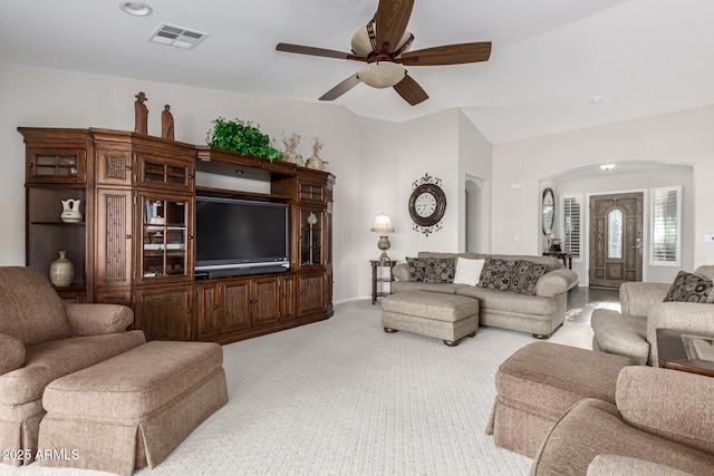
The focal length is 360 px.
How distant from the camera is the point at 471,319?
3.93 metres

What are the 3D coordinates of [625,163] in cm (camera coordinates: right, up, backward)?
(424, 118, -577)

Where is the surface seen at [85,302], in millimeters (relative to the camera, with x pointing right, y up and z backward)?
(-2242, -534, -3012)

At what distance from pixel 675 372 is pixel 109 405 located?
7.71 ft

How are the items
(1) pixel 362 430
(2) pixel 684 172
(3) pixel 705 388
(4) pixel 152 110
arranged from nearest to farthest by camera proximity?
(3) pixel 705 388 → (1) pixel 362 430 → (4) pixel 152 110 → (2) pixel 684 172

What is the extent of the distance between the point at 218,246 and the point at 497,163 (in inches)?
208

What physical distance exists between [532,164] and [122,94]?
614 cm

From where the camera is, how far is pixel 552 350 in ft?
6.90

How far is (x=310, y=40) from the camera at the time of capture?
11.3 ft

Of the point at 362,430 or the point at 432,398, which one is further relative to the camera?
the point at 432,398

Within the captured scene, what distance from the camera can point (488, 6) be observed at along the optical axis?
3092mm

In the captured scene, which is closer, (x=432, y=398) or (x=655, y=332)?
(x=655, y=332)

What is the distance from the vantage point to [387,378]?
9.38 ft

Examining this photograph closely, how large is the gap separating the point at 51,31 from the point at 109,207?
1.47 metres

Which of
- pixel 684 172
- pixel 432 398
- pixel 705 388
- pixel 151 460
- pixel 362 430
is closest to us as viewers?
pixel 705 388

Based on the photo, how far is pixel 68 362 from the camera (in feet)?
6.51

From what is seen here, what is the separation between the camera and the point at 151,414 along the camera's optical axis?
1.77m

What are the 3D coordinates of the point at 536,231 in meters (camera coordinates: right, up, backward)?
(3.15, 0.12, -6.41)

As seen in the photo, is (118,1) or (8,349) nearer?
(8,349)

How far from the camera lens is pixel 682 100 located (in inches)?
196

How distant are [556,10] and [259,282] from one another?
3.91 meters

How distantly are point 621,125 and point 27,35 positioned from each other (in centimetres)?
728

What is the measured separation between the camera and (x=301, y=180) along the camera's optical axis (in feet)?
14.8
